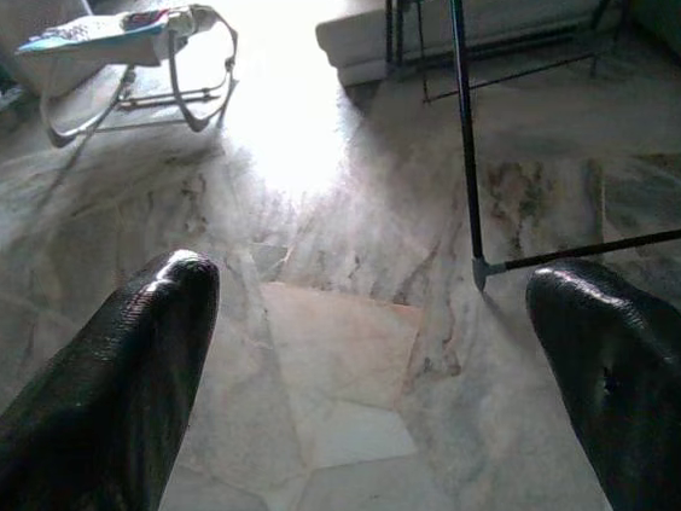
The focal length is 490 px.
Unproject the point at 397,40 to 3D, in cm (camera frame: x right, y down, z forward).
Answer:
(14.6, -54.3, 123.6)

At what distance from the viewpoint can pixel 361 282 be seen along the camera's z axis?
910mm

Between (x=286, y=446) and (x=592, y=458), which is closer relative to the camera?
(x=592, y=458)

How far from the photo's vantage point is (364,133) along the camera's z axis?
1219mm

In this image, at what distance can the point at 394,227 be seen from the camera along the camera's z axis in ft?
3.24

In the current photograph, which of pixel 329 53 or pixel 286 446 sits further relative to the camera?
pixel 329 53

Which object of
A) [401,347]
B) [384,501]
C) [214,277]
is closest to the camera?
[214,277]

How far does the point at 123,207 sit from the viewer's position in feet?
3.85

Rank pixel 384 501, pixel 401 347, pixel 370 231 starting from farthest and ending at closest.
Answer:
pixel 370 231 → pixel 401 347 → pixel 384 501

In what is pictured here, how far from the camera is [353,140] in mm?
1207

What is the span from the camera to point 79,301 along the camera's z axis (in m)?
0.99

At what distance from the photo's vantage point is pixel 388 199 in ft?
3.42

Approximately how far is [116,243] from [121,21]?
0.79 meters

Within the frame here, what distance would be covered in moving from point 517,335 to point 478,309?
0.246 feet

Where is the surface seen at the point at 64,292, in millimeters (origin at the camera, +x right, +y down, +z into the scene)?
(-562, 76, 1010)

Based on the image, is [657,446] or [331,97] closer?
[657,446]

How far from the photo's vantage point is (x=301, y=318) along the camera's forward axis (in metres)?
0.88

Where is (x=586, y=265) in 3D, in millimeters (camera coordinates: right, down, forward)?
(44, 2, 87)

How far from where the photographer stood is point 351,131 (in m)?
1.24

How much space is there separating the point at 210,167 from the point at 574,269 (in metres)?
1.21

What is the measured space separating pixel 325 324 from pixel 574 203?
53.9 centimetres

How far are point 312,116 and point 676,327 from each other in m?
1.30

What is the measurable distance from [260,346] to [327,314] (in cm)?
12.9
